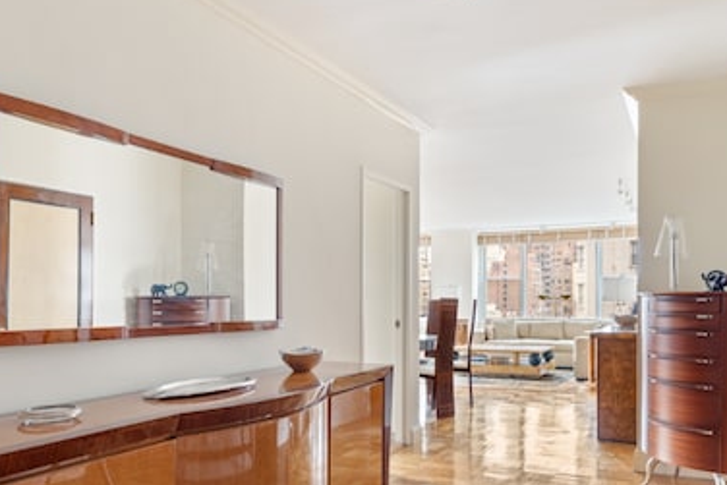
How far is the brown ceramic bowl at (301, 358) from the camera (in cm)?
293.2
